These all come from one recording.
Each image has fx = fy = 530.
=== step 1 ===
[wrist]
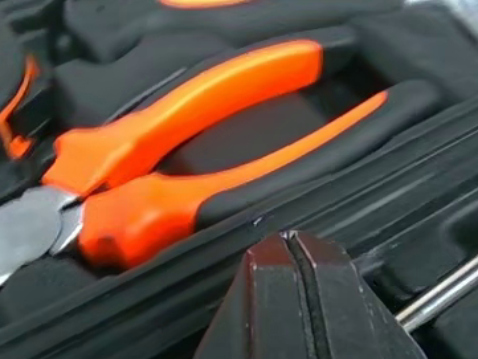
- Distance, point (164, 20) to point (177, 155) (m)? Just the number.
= 0.051
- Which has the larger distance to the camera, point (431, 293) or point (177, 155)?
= point (177, 155)
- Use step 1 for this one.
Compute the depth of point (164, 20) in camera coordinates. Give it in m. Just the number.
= 0.166
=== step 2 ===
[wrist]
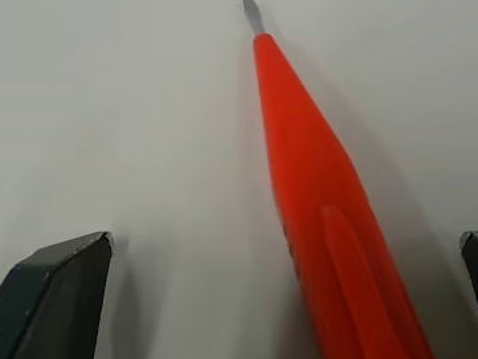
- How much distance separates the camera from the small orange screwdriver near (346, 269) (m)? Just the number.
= 0.086
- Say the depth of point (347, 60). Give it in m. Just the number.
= 0.122
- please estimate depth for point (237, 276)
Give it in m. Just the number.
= 0.096
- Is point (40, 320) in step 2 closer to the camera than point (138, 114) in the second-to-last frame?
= yep
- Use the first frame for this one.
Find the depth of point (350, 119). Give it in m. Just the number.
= 0.135
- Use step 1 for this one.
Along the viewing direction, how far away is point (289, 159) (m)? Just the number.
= 0.126
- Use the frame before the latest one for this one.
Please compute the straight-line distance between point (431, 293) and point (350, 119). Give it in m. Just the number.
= 0.050
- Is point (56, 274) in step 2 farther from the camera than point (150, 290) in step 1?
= nope
